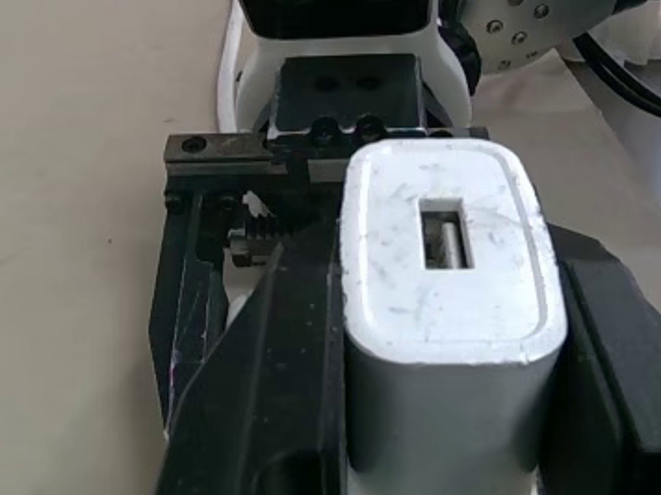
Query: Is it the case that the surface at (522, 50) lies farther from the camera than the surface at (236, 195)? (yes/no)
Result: Yes.
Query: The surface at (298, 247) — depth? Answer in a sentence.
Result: The camera sees the surface at (298, 247) at a depth of 0.087 m.
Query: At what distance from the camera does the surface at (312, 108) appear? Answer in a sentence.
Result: Judging by eye, the surface at (312, 108) is 0.166 m from the camera.
